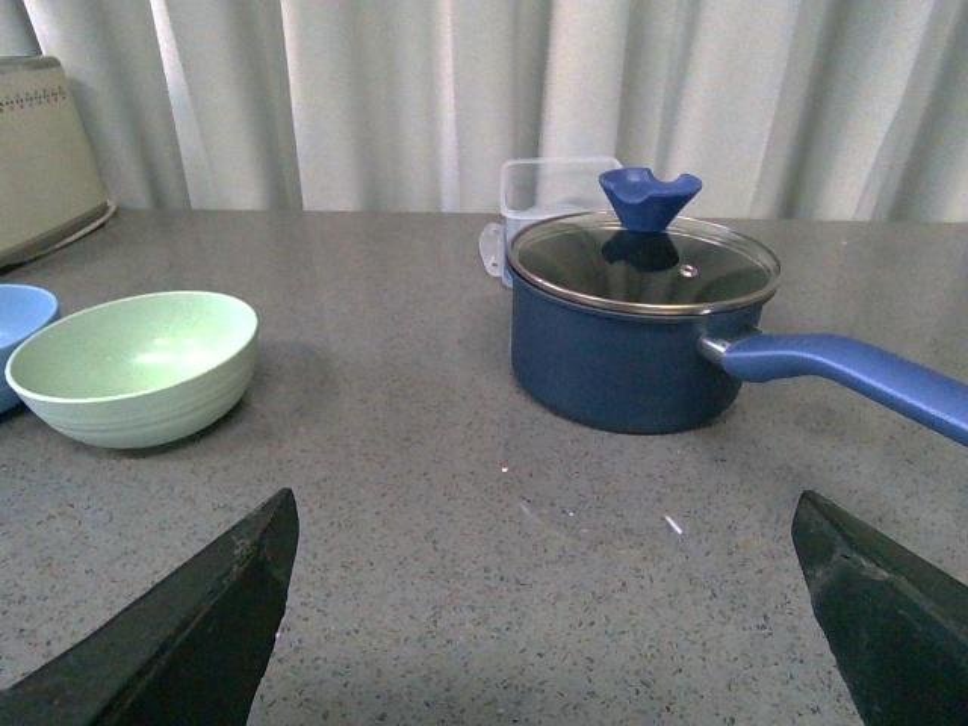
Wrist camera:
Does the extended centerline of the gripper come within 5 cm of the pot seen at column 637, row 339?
no

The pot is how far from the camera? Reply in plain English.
It's 33.3 cm away.

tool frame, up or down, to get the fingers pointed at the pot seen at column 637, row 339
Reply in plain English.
Move down.

